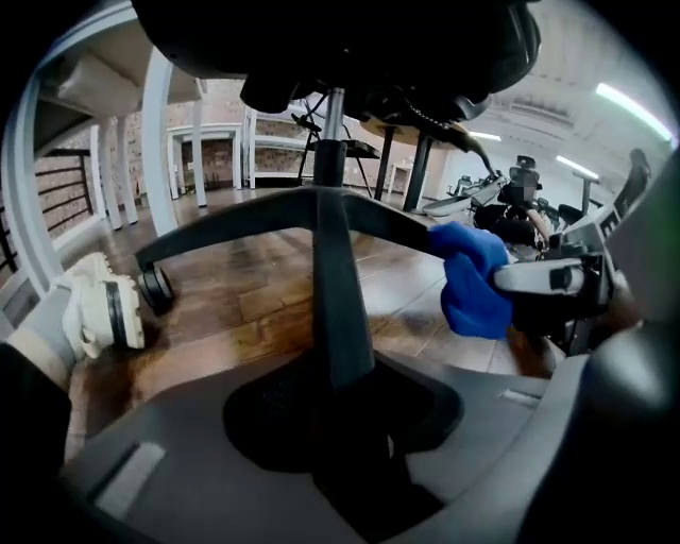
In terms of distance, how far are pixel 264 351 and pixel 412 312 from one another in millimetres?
239

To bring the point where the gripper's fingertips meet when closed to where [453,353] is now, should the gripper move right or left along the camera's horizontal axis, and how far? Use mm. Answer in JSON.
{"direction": "right", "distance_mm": 160}

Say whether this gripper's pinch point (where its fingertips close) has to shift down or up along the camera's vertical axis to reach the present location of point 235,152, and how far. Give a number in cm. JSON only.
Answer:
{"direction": "up", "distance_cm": 140.3}

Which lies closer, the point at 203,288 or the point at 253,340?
the point at 253,340

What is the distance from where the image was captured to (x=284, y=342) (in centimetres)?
18.9

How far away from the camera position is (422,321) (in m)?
0.24

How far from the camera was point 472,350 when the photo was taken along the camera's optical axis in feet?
0.64

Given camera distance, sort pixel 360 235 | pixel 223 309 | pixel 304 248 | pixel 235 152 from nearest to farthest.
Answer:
pixel 223 309
pixel 304 248
pixel 360 235
pixel 235 152

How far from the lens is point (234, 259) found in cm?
33.6

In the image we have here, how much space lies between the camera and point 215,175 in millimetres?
1685

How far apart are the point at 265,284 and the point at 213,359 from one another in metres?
0.15

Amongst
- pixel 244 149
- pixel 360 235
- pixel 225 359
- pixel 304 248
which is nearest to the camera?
pixel 225 359

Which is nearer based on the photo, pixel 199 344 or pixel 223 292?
pixel 199 344

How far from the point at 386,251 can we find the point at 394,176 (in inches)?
166.20

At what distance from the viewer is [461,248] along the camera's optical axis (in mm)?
134

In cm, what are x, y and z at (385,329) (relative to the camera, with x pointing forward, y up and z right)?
(22.5, -8.9, 6.7)

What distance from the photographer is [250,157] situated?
142.3 centimetres

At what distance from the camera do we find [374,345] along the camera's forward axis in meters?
0.20

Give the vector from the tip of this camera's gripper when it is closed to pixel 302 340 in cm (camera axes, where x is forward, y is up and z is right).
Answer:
(8.6, -3.8, -5.8)

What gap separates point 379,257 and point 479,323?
0.31 metres

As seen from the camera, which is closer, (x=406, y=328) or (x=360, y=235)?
(x=406, y=328)

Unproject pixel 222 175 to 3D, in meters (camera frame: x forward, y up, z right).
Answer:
(1.747, 1.337, -1.653)

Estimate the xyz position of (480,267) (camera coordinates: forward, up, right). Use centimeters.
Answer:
(12.8, 0.3, 13.9)

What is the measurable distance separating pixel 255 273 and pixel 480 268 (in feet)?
1.17

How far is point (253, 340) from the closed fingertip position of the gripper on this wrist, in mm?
146

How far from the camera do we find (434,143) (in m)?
1.22

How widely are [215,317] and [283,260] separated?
0.19 metres
